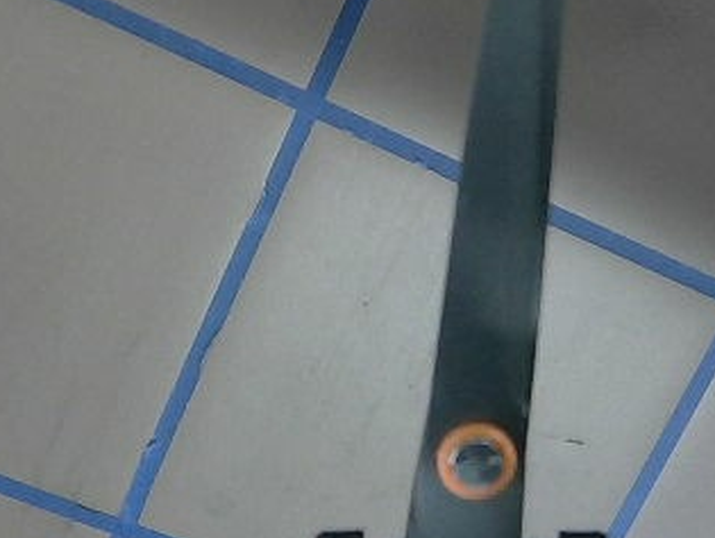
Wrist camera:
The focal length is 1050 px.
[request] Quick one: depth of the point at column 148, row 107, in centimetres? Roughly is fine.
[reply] Approximately 49 centimetres.
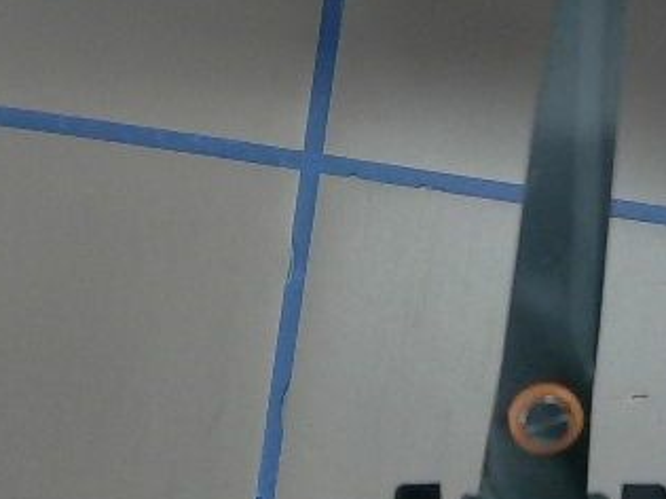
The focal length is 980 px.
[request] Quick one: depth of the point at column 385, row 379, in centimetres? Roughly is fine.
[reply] Approximately 53 centimetres.
